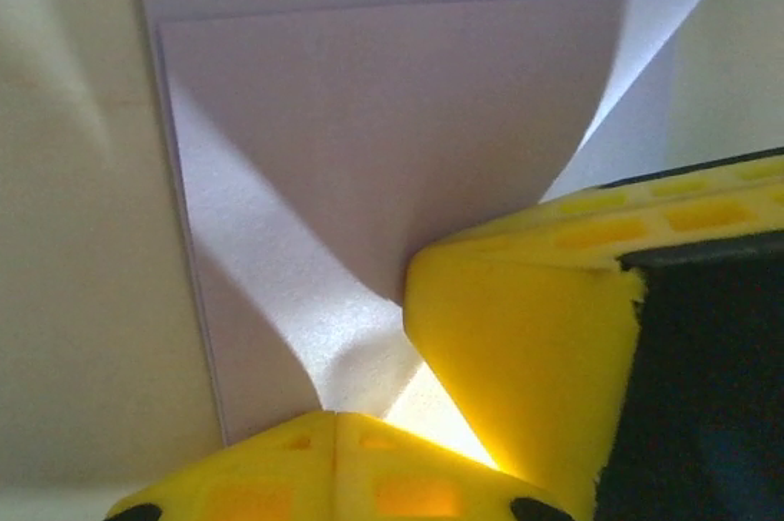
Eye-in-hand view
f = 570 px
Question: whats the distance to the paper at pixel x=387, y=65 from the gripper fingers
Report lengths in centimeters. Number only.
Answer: 6.1

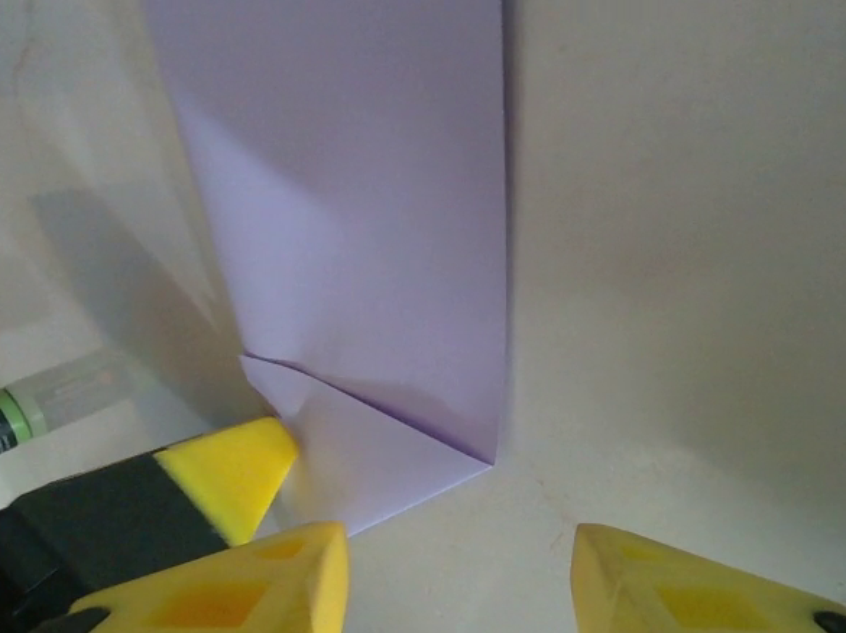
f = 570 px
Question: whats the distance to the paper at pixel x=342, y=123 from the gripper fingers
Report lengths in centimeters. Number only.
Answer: 8.9

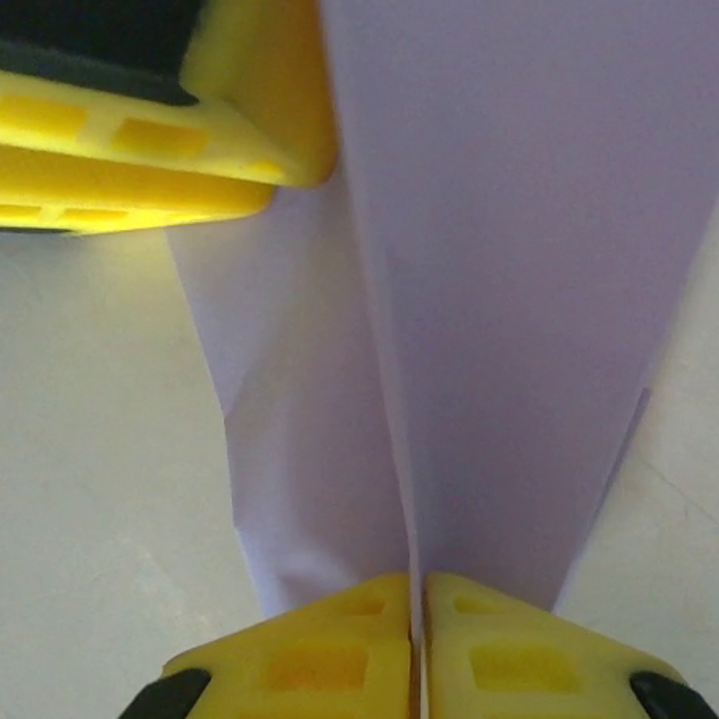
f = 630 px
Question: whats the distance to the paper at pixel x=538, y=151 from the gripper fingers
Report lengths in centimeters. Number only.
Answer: 7.4

